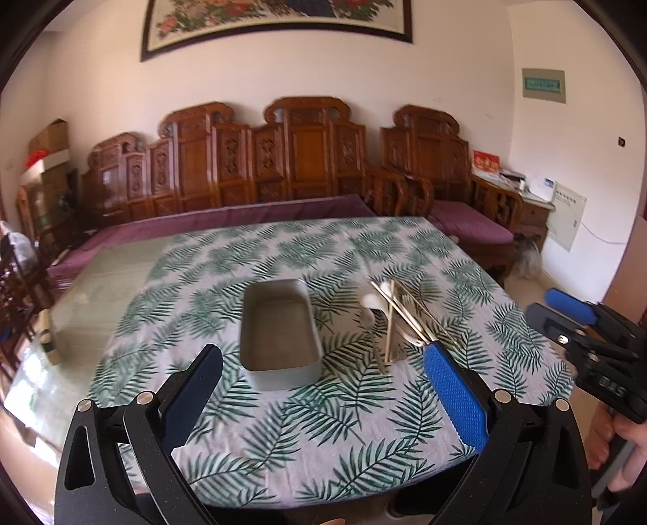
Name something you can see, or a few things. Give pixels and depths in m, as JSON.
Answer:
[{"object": "utensils", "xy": [390, 319], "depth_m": 0.446}, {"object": "leaf-print tabletop", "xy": [323, 435], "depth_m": 0.283}, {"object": "grey container", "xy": [279, 335], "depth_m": 0.436}]

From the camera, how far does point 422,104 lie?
1.290m

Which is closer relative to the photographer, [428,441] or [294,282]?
[428,441]

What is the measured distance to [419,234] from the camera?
31.62 inches

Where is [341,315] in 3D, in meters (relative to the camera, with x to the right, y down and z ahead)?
(0.036, 0.079, 0.482)

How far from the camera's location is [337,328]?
45.2 cm

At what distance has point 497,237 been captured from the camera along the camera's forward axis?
3.512 feet

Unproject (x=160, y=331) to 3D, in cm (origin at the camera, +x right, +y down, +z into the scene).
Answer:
(-33.5, 11.6, 42.3)

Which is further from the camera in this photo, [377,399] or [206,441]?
[377,399]

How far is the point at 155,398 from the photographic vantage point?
65 millimetres

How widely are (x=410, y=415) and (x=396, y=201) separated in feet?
3.014

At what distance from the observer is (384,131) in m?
1.344

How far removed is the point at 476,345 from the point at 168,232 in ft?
4.454

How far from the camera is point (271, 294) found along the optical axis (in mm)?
496

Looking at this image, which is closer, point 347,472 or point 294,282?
point 347,472

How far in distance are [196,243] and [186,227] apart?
51.2 cm

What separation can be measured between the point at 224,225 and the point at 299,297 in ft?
2.683

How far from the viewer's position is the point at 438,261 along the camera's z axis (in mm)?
652
